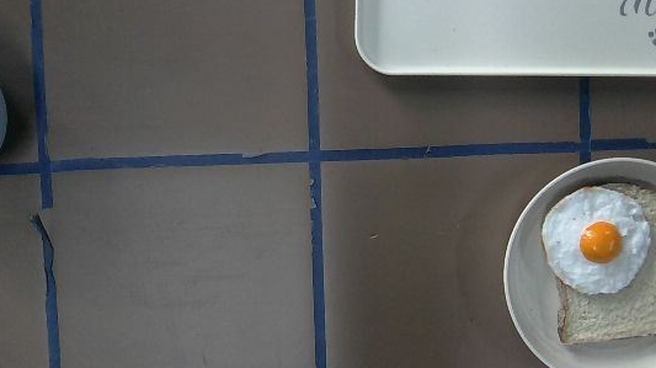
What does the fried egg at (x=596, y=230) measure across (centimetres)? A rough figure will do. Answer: I'd put it at 9 centimetres.
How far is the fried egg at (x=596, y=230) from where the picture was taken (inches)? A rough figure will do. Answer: I'd say 19 inches.
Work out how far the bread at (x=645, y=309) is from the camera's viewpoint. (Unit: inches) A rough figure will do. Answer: That's 19 inches.
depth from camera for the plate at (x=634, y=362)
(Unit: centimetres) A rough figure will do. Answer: Roughly 50 centimetres.
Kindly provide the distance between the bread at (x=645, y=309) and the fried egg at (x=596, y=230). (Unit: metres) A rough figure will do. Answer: It's about 0.09 metres.
